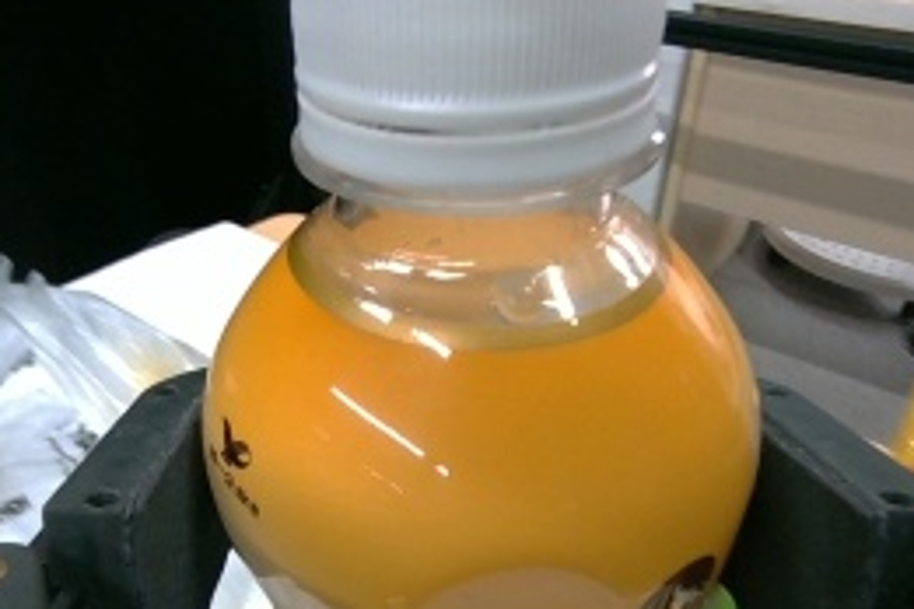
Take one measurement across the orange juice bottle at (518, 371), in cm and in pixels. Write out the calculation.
Physical size ~ 5.3 cm
Opposite edges: (211, 371), (747, 371)
Size in pixels = 747 - 211 = 536 px
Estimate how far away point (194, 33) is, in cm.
148.4
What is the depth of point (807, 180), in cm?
131.0
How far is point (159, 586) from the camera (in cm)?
7.5
